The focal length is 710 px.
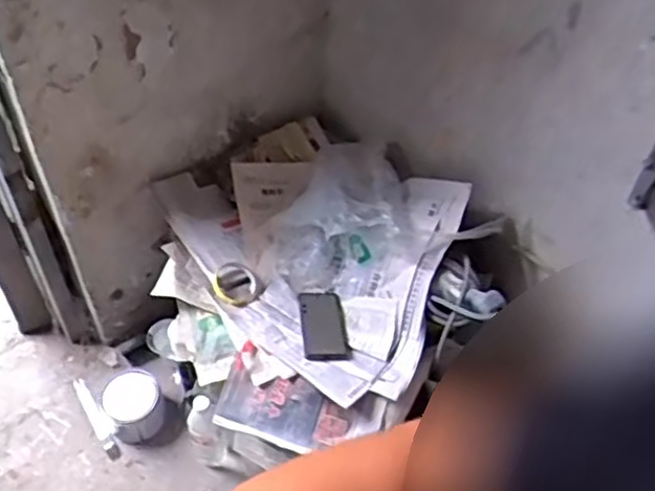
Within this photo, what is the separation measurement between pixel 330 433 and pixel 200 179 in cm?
62.7

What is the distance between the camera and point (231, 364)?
49.67 inches

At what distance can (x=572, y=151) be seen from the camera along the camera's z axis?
1185 mm

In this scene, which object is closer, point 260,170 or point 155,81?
point 155,81

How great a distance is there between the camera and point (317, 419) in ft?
4.004

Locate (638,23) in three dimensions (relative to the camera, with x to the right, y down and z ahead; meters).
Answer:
(0.422, -0.302, 1.003)

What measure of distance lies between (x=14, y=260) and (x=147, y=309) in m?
0.342

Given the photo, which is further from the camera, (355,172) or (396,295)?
(355,172)

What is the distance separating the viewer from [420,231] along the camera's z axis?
1.289 metres

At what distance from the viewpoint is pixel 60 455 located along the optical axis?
1.556 meters

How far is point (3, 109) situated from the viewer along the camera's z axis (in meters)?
1.229

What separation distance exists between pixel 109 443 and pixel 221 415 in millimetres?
478

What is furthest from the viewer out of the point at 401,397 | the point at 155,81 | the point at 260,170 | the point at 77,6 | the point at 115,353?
the point at 115,353

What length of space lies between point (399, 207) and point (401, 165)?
26.2 cm

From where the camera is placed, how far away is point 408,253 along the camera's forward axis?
129.2cm

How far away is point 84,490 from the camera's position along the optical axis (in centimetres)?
150.1

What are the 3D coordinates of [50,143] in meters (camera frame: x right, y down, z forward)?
(-0.509, -0.187, 1.274)

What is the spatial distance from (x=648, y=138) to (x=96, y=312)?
4.008ft

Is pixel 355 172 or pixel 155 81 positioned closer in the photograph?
pixel 155 81

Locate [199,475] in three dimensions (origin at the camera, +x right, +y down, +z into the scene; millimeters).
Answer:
(-278, 502, 1522)

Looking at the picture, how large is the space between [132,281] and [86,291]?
0.112 m

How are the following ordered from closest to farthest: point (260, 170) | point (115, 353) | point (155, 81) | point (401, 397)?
point (401, 397), point (155, 81), point (260, 170), point (115, 353)

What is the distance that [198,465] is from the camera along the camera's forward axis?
1528 millimetres
